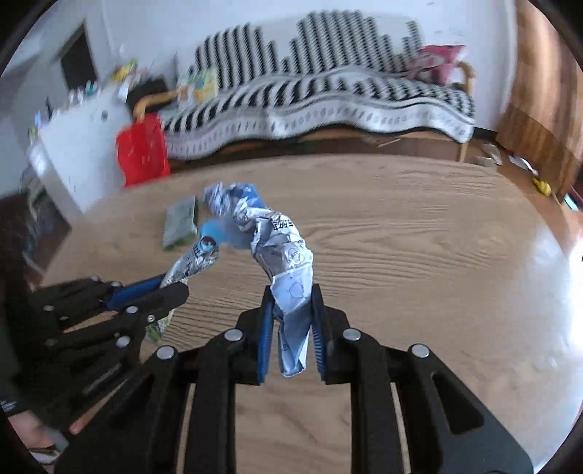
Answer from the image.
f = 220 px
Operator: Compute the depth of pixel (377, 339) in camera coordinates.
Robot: 17 cm.
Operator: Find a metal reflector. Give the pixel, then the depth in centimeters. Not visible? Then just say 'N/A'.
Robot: N/A
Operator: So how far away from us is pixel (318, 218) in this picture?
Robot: 28 cm.
